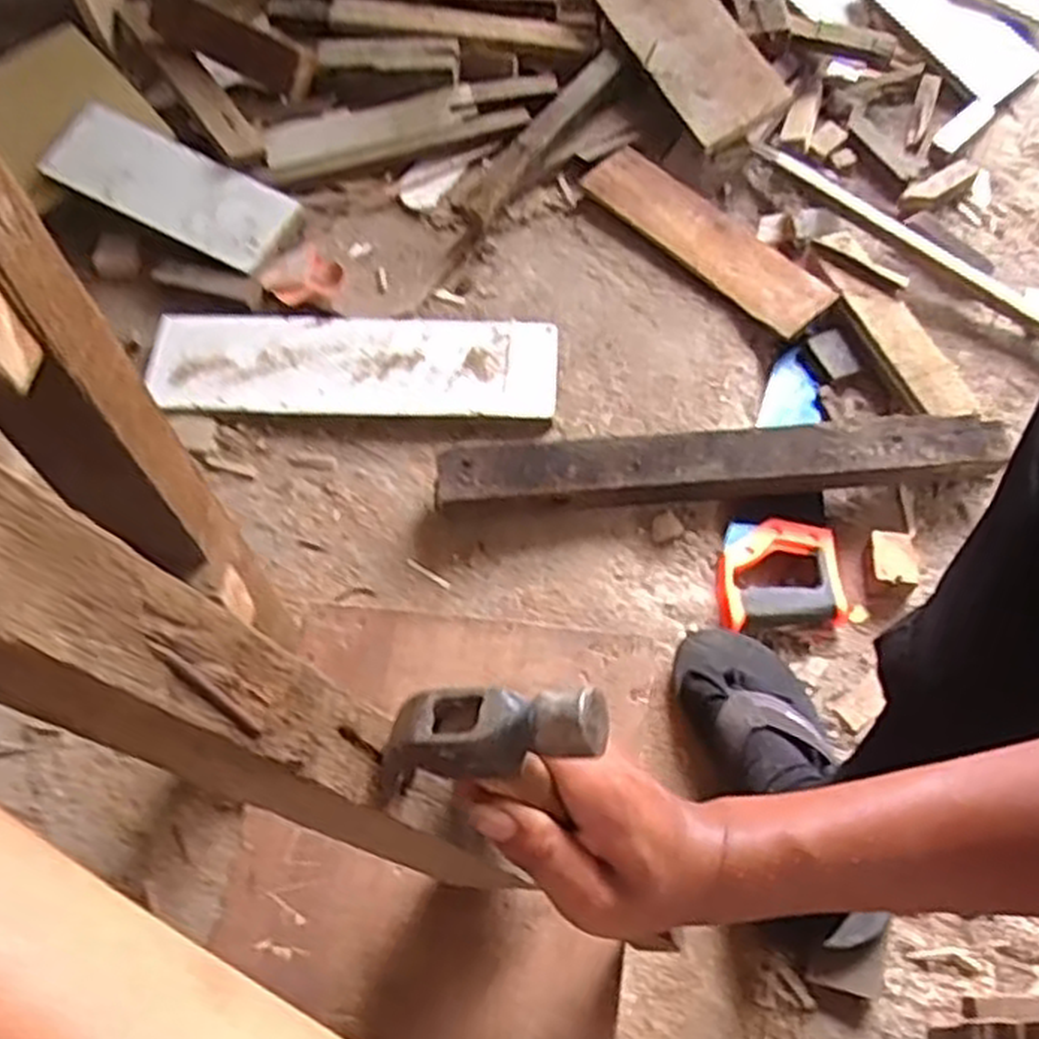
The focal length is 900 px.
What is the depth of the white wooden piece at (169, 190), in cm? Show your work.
Endpoints: (60, 135), (285, 246)
Real size ≈ 27.4 cm
Size in the image = √((285 - 60)² + (246 - 135)²) = 251 px
Depth = focal length · real size / size in the image = 900 · 27.4 / 251 = 98.2 cm
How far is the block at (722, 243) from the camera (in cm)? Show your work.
Endpoints: (600, 161), (816, 320)
Real size ≈ 30.1 cm
Size in the image = √((816 - 600)² + (320 - 161)²) = 268 px
Depth = focal length · real size / size in the image = 900 · 30.1 / 268 = 101.1 cm
